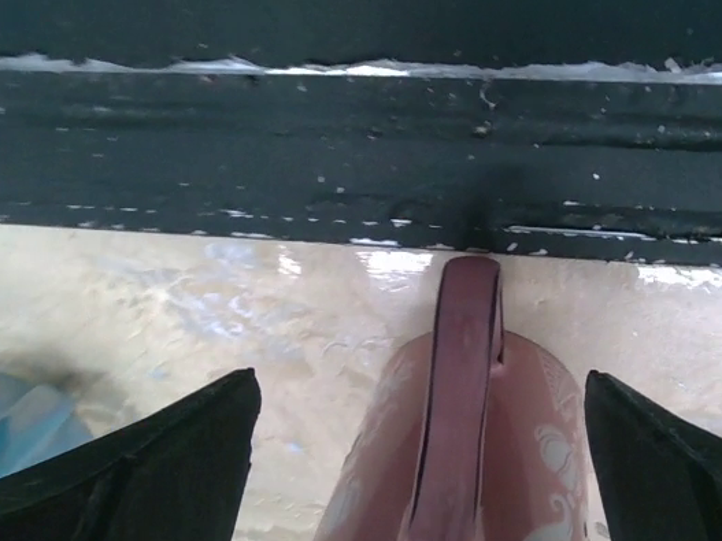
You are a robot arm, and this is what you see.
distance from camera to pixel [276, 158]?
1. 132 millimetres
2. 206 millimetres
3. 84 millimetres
2. 206 millimetres
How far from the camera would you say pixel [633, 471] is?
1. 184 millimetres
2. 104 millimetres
2. 104 millimetres
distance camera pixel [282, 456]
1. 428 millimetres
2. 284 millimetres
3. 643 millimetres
2. 284 millimetres
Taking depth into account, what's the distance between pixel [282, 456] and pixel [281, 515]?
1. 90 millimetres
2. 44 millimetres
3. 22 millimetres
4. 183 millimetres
2. 44 millimetres
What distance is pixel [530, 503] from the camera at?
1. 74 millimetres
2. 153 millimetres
2. 153 millimetres
